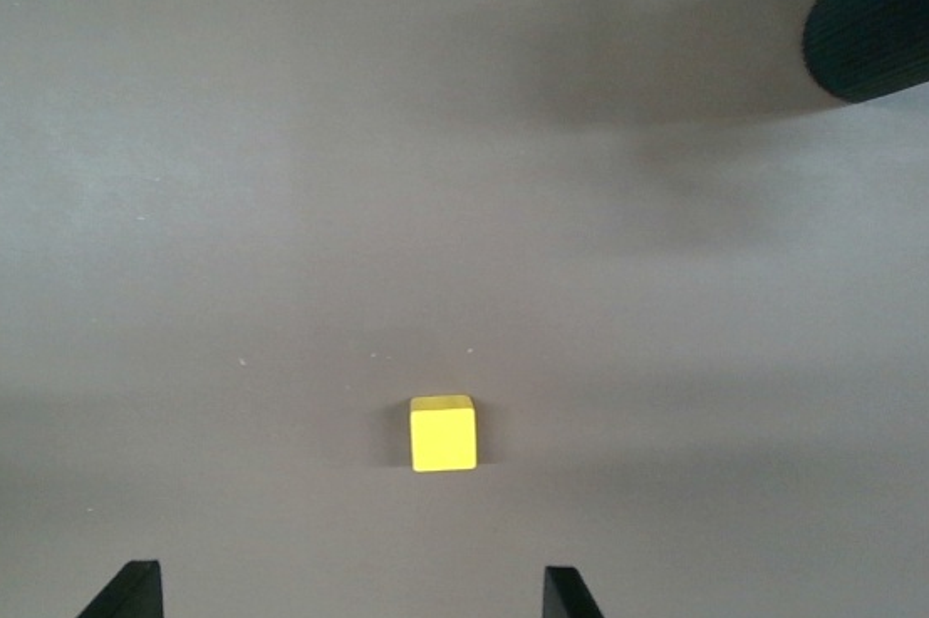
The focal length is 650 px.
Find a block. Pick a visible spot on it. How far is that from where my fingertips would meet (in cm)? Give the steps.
Where the fingertips would meet: pixel (358, 581), depth ≈ 16.4 cm
Block: pixel (443, 432), depth ≈ 50.0 cm
Forward = object depth - fingertip depth = 50.0 - 16.4 = 33.6 cm
Right of the fingertips ≈ 4.3 cm
Down from the fingertips ≈ 0.7 cm
Distance = sqrt(forward^2 + right^2 + down^2) = sqrt(33.6^2 + 4.3^2 + 0.7^2) = 33.9 cm
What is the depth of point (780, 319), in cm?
52.9
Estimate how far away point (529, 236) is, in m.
0.53
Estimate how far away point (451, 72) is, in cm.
50.7
